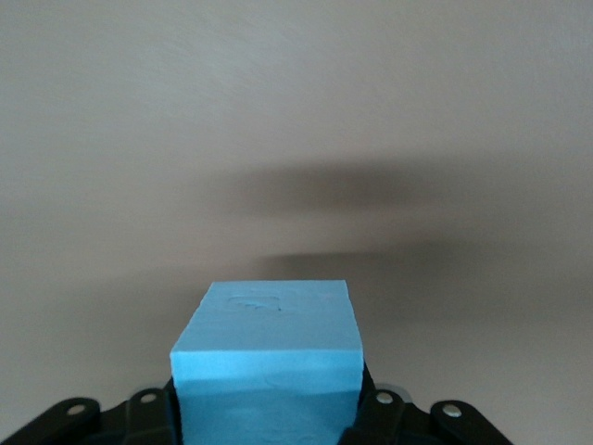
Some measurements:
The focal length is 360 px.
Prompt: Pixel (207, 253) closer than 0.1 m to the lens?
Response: No.

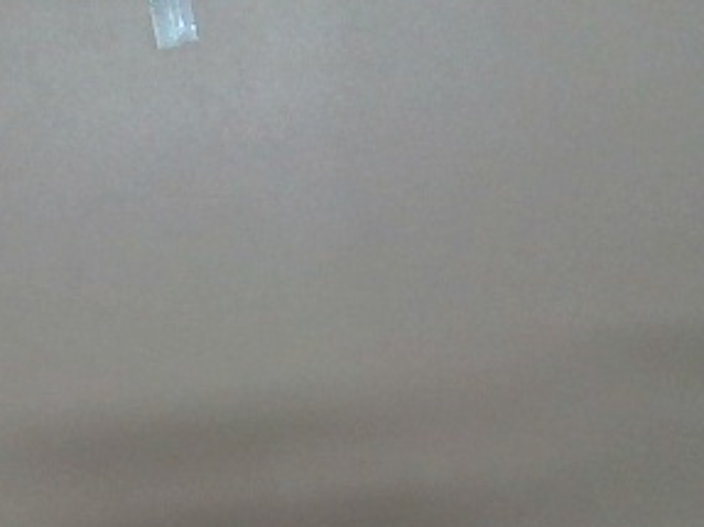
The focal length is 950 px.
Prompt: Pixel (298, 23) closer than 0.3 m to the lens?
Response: No.

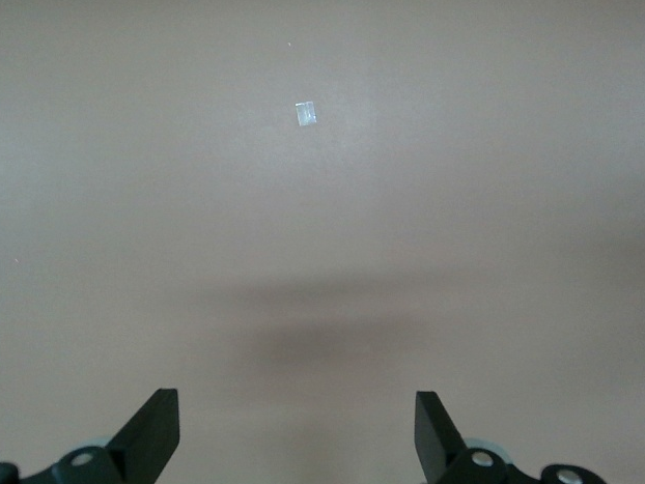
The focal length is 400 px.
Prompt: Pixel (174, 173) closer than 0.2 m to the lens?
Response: No.

